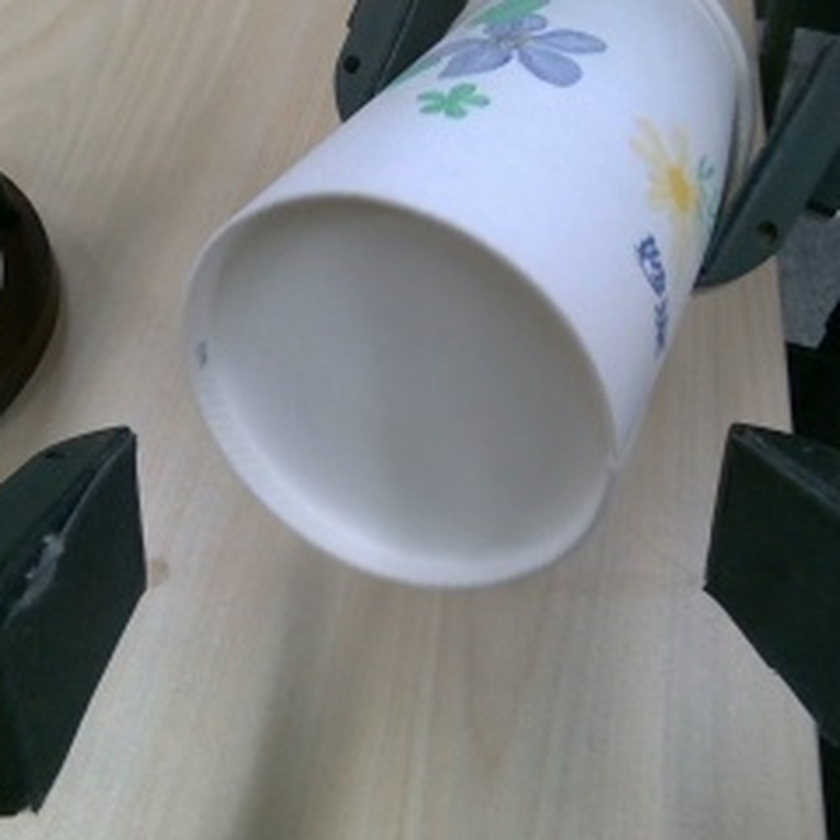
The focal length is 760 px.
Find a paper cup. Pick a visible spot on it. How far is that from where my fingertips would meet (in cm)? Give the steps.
Where the fingertips would meet: at (419, 470), depth ≈ 11.4 cm
Paper cup: at (439, 292), depth ≈ 7.7 cm
Forward = object depth - fingertip depth = 7.7 - 11.4 = -3.7 cm
Right of the fingertips ≈ -0.1 cm
Down from the fingertips ≈ -2.0 cm
Distance = √(forward² + right² + down²) = √((-3.7)² + (-0.1)² + (-2.0)²) = 4.2 cm
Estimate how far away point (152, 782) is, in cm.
14.9
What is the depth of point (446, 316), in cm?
7.9
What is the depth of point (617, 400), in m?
0.074
